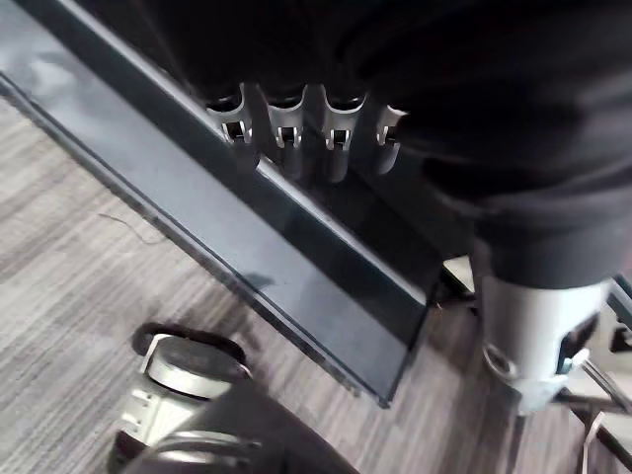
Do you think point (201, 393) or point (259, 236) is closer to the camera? Point (201, 393)
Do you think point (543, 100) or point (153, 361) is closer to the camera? Point (543, 100)
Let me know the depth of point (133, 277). 49.3 cm
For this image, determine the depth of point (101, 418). 43.0 cm
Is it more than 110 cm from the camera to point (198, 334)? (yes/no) No
